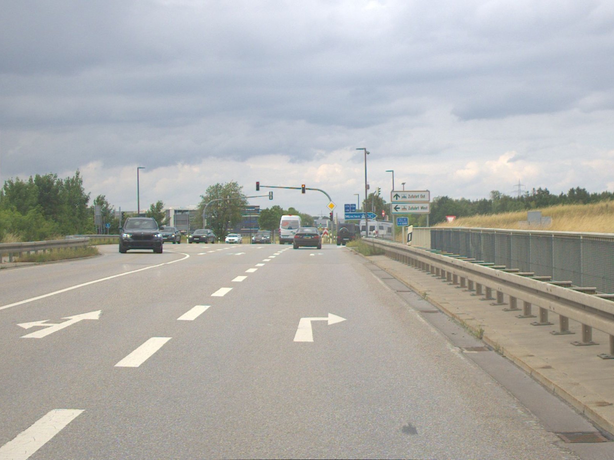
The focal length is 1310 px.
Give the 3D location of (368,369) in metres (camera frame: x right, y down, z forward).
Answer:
(0.63, 1.42, 13.49)

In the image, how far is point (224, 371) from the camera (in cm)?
1316

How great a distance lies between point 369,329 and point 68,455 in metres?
10.4

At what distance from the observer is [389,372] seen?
43.4 ft

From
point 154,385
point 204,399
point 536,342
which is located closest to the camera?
point 204,399

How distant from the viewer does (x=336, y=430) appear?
31.7 feet

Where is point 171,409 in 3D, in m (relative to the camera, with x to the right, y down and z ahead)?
(-1.09, 1.44, 10.57)

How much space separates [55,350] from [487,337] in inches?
206

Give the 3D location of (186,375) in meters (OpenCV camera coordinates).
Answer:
(-1.17, 1.41, 12.76)

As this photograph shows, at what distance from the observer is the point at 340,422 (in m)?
9.98

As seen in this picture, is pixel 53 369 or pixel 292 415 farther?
pixel 53 369

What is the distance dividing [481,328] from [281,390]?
6.51 meters

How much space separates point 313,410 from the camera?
10636 millimetres

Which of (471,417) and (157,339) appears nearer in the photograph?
(471,417)

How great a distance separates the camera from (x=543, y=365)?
13124 millimetres

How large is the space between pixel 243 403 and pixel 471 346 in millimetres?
5657

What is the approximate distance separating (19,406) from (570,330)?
7102 mm

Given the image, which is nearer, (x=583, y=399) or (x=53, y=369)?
(x=583, y=399)

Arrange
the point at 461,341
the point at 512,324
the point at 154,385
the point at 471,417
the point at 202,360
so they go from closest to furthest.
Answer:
the point at 471,417, the point at 154,385, the point at 202,360, the point at 461,341, the point at 512,324

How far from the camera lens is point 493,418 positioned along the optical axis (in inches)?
399

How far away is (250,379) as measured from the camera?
1257 cm

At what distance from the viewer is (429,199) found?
58017 millimetres

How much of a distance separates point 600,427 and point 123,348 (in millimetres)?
7230
